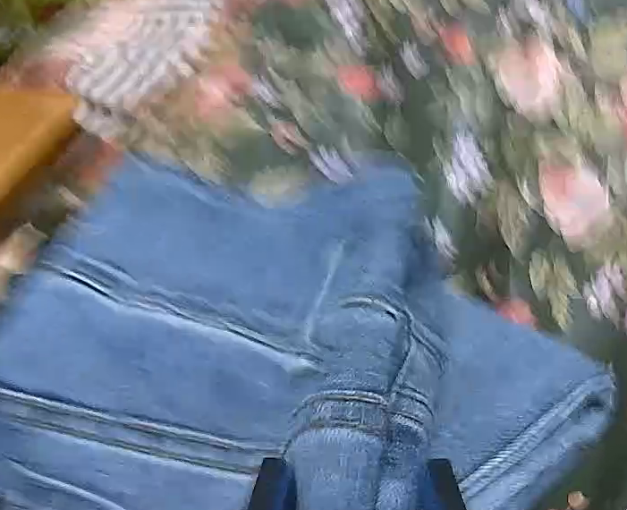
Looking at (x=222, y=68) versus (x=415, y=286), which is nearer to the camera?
(x=415, y=286)

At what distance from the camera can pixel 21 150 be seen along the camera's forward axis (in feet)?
1.46

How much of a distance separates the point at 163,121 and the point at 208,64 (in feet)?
0.21

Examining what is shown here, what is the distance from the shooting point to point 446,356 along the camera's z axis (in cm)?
15.9

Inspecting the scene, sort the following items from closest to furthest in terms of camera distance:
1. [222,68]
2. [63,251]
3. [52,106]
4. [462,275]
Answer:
[63,251]
[462,275]
[222,68]
[52,106]

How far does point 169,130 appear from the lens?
0.33m

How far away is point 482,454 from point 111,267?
0.14 metres

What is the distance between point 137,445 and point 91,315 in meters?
0.05

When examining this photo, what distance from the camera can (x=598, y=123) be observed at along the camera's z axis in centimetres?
23.9

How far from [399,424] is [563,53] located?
0.23 meters

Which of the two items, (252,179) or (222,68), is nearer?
(252,179)

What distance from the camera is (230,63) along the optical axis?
35.9 centimetres

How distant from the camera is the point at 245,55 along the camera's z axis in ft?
1.17

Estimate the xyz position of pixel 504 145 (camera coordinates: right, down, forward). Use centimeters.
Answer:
(9.2, -5.6, 25.6)

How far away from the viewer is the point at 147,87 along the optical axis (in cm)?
58.7

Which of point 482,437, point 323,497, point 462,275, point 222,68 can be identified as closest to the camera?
point 323,497

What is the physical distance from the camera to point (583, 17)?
0.884ft

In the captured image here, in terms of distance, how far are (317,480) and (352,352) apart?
0.140 feet

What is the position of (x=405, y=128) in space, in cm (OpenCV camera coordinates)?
(4.9, -7.0, 29.3)

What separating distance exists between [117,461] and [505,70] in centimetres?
25.5

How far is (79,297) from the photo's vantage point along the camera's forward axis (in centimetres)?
18.9

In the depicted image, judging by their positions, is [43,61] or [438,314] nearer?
[438,314]

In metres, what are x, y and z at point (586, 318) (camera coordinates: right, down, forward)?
(0.114, 0.024, 0.209)
